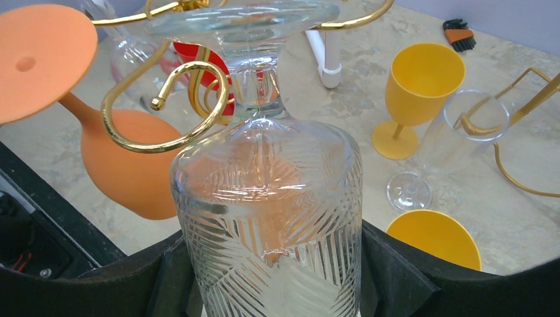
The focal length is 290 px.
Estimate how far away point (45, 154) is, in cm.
54.0
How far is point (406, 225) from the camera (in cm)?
27.1
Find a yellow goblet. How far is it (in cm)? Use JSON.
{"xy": [426, 75], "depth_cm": 37.0}
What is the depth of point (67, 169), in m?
0.52
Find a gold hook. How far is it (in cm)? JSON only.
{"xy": [158, 148], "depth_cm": 11.5}
